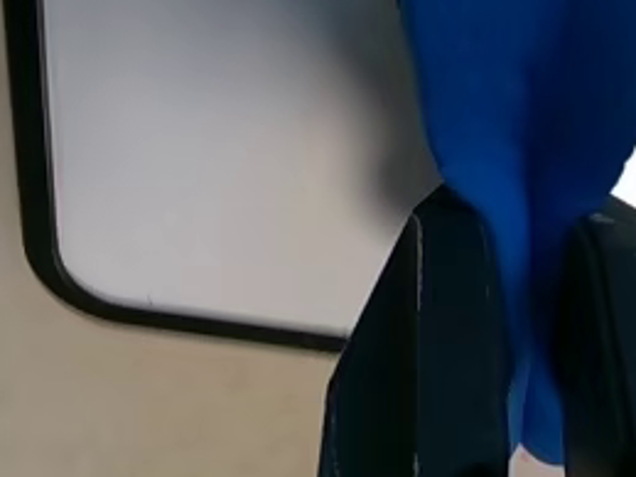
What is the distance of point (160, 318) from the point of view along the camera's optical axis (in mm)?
162

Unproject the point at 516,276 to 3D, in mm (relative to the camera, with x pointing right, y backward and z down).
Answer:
(23, -112, 4)

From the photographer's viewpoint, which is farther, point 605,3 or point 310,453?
point 310,453

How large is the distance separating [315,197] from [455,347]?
0.054 m

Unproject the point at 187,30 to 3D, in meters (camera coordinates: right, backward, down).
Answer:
(-0.017, -0.126, -0.027)

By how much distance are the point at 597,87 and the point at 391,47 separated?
0.102 feet

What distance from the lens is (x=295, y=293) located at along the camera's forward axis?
154 millimetres

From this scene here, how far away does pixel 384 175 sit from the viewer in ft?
0.451

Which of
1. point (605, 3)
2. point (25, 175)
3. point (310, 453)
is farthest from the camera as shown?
point (310, 453)

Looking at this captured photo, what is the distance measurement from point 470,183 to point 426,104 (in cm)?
1.0

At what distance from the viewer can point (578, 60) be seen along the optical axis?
0.104m

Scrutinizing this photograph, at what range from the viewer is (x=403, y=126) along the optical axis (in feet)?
0.434

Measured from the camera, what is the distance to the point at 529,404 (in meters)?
0.117

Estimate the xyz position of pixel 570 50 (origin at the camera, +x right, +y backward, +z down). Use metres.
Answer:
(0.028, -0.104, -0.021)

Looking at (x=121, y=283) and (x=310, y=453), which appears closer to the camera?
(x=121, y=283)

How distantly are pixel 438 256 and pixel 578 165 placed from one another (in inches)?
0.80

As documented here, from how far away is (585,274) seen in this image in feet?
0.329

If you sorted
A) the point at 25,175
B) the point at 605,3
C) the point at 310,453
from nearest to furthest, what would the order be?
the point at 605,3, the point at 25,175, the point at 310,453

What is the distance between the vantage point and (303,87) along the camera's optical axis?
13.0cm

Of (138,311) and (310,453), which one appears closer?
(138,311)

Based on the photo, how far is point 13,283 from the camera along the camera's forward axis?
0.155 m

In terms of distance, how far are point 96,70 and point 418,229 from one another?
0.052 m

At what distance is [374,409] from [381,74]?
5.4 centimetres
